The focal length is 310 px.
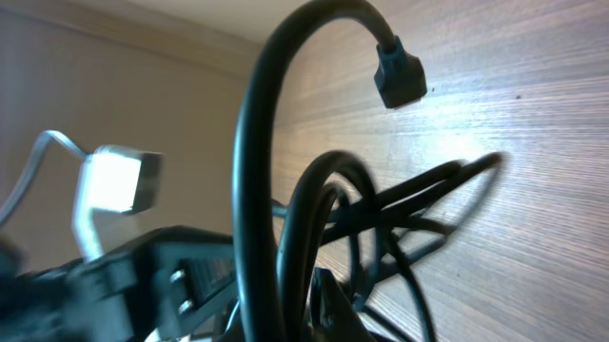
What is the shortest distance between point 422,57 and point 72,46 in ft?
2.652

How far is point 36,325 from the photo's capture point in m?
0.181

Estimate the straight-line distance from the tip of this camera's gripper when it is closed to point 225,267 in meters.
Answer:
0.119

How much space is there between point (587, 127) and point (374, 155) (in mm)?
252

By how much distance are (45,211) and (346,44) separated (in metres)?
0.818

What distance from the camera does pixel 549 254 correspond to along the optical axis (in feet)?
0.876

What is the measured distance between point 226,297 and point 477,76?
33.8 cm

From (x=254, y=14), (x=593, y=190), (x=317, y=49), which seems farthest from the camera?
(x=254, y=14)

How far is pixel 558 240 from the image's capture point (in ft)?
0.864

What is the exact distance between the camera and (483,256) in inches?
12.43

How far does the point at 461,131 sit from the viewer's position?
1.147 feet

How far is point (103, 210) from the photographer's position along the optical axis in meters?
0.189

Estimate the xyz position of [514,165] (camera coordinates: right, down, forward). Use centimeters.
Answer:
(20.8, -0.4, 29.8)

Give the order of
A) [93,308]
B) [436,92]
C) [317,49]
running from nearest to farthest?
[93,308]
[436,92]
[317,49]

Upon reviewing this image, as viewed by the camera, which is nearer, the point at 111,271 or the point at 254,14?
the point at 111,271

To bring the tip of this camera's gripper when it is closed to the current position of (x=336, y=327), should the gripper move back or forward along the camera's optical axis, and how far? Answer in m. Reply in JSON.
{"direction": "back", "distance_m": 0.035}

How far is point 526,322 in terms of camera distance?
27.7 cm

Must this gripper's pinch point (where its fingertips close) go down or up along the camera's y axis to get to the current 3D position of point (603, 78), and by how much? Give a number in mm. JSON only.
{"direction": "up", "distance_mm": 109}

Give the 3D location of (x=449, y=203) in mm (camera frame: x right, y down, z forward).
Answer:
(171, 39, 355)

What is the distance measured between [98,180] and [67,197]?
0.760m

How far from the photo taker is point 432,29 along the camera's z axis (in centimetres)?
39.9

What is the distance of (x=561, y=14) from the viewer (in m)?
0.276

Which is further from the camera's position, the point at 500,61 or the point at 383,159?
the point at 383,159

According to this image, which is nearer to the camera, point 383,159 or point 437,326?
point 437,326

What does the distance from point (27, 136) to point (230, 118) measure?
1.621ft

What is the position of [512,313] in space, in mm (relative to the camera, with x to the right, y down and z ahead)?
(199, 135, 288)

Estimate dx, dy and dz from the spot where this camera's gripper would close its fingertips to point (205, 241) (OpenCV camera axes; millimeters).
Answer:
(-63, 12, 106)
